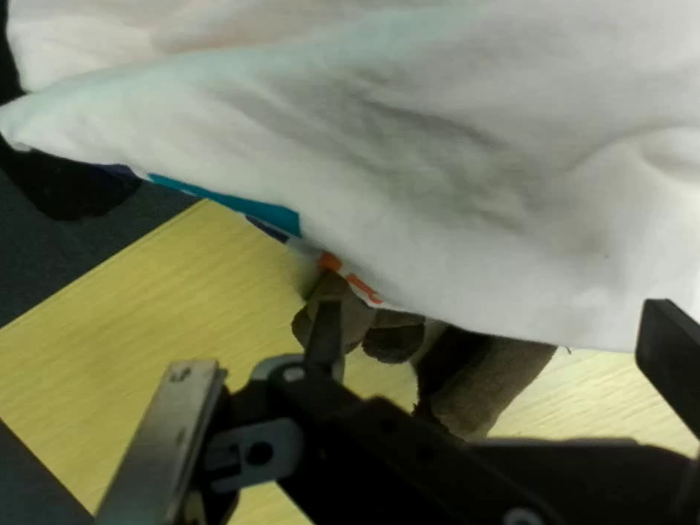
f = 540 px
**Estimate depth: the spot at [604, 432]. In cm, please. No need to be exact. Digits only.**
28

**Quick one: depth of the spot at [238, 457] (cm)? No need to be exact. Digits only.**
10

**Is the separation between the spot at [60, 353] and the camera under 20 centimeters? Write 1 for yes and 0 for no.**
0

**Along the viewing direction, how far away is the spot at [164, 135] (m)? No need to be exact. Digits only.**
0.18

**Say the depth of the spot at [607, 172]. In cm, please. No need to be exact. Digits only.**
18

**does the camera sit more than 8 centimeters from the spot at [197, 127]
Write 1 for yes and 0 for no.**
1

